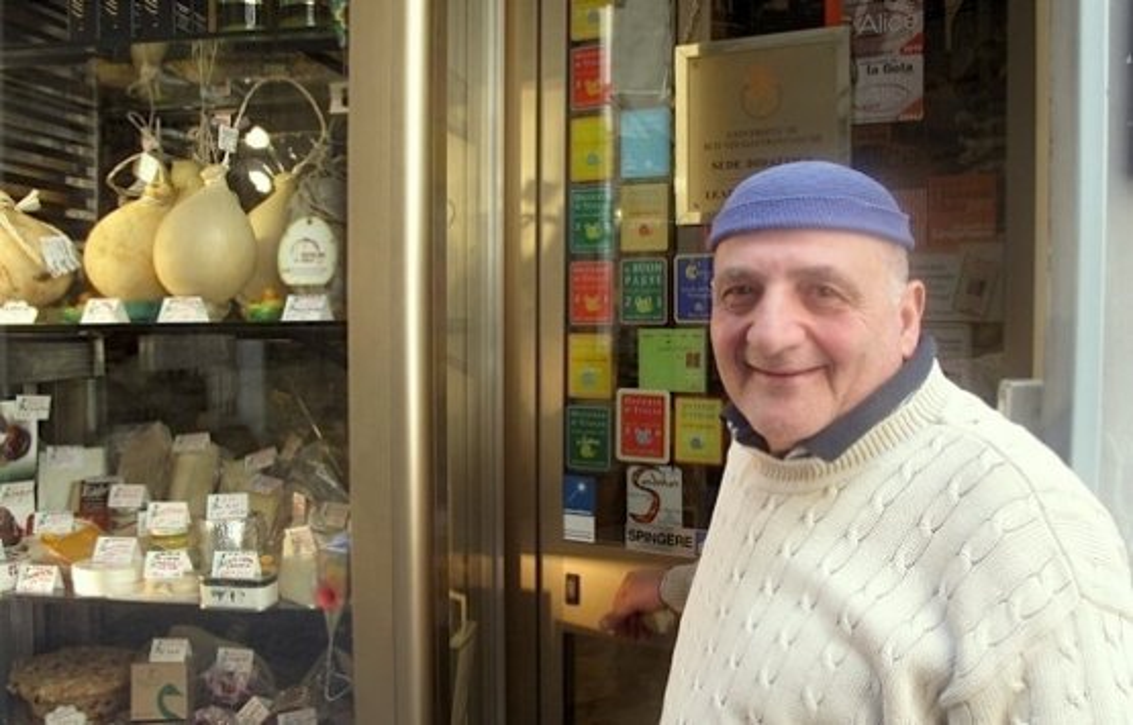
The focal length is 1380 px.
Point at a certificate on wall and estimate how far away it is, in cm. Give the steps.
Position in the image: (756, 111)
Endpoints: (674, 176), (848, 43)
Size in pixels = √((848 - 674)² + (176 - 43)²) = 219 px
Physical size ≈ 28.8 cm
Distance = focal length · physical size / size in pixels = 1380 · 28.8 / 219 = 181.5 cm
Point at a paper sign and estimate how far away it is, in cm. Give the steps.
Position in the image: (644, 425)
Endpoints: (642, 391), (646, 462)
Size in pixels = √((646 - 642)² + (462 - 391)²) = 71 px
Physical size ≈ 9.8 cm
Distance = focal length · physical size / size in pixels = 1380 · 9.8 / 71 = 190.5 cm
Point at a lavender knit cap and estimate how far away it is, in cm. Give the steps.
Position in the image: (811, 203)
Endpoints: (725, 201), (907, 215)
Size in pixels = √((907 - 725)² + (215 - 201)²) = 183 px
Physical size ≈ 15.0 cm
Distance = focal length · physical size / size in pixels = 1380 · 15.0 / 183 = 113.1 cm
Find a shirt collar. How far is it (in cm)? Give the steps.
Position in the image: (854, 417)
Endpoints: (744, 444), (931, 368)
Size in pixels = √((931 - 744)² + (444 - 368)²) = 202 px
Physical size ≈ 17.1 cm
Distance = focal length · physical size / size in pixels = 1380 · 17.1 / 202 = 116.8 cm
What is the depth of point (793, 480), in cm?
121.5
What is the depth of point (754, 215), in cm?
114.4
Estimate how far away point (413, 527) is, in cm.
156.0
